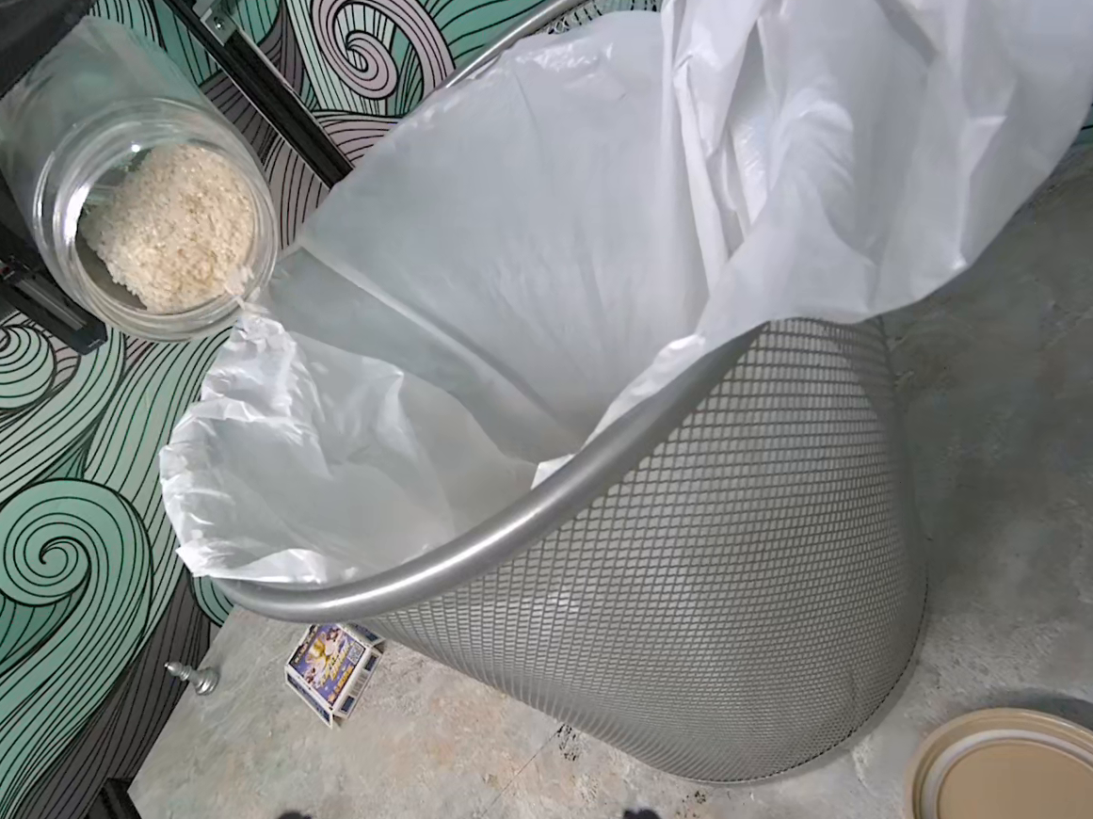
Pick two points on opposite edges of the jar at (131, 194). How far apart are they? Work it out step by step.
Real size ≈ 8.3 cm
Opposite edges: (50, 271), (218, 112)
Size in pixels = sqrt((218 - 50)^2 + (271 - 112)^2) = 231 px
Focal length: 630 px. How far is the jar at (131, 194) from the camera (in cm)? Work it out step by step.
Depth = focal length * real size / size in pixels = 630 * 8.3 / 231 = 22.6 cm
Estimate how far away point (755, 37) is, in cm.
17.3
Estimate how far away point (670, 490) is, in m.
0.149
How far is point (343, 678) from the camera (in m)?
0.557
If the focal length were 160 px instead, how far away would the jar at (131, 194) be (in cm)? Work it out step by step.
Depth = focal length * real size / size in pixels = 160 * 8.3 / 231 = 5.7 cm
